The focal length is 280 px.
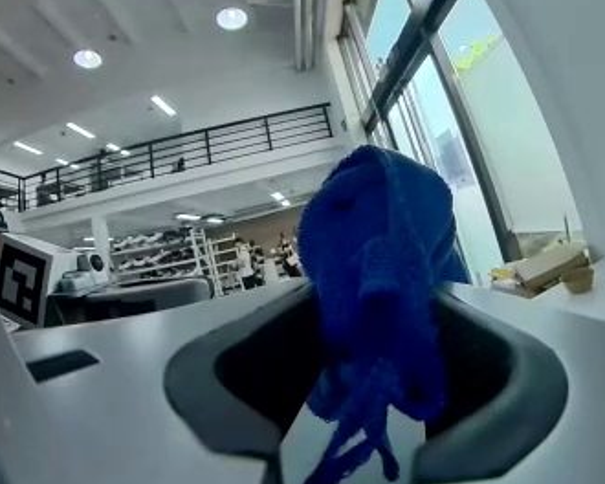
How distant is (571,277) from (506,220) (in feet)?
3.834

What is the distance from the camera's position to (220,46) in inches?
196.12

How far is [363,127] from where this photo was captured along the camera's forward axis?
4.153m

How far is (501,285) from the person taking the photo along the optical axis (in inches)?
44.51

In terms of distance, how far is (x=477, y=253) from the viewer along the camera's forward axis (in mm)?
2213

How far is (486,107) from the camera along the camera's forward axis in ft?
4.716

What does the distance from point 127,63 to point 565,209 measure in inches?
299.51

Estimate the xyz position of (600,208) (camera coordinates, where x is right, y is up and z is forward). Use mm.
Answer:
(1076, 28, 668)

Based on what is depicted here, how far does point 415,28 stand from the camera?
5.484 ft

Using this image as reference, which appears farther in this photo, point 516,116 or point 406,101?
point 406,101

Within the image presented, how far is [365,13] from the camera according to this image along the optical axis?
9.799 feet

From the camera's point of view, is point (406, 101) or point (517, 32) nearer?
point (517, 32)

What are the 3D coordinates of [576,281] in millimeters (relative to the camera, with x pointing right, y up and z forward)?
(839, -202, 650)

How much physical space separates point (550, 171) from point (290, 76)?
536.6 cm

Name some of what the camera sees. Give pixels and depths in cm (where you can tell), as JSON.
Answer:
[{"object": "bowl", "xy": [578, 275], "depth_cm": 66.3}, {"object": "cloth", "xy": [374, 268]}]

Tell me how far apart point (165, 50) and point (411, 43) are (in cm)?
560.9

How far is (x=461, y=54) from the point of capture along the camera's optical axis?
1.443 meters

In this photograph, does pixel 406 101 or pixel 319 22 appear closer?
pixel 406 101
